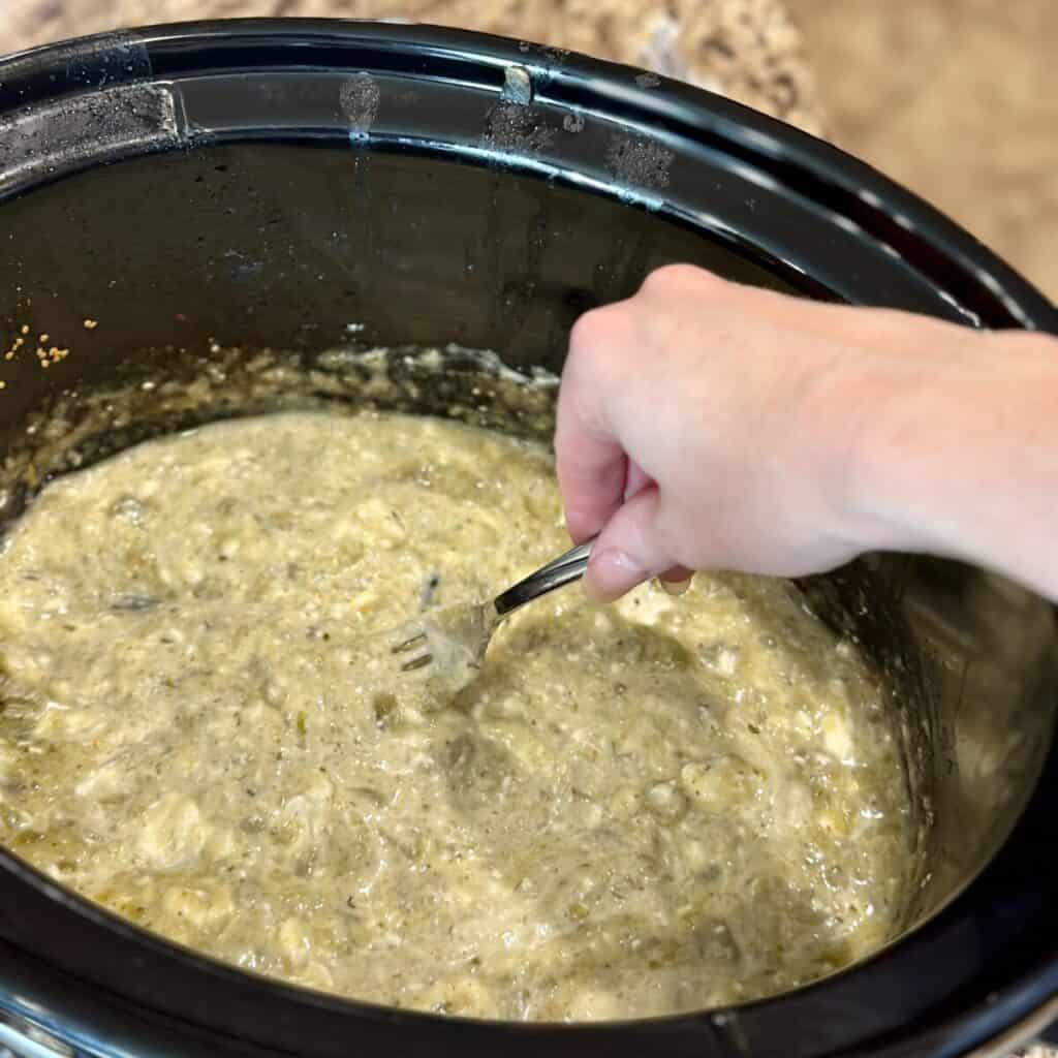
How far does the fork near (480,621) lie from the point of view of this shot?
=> 19 inches
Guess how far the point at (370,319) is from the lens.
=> 22 inches
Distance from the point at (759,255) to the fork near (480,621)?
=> 5 inches
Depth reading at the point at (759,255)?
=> 18 inches
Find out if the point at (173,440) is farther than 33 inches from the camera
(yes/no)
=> No
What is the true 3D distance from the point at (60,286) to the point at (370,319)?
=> 4 inches
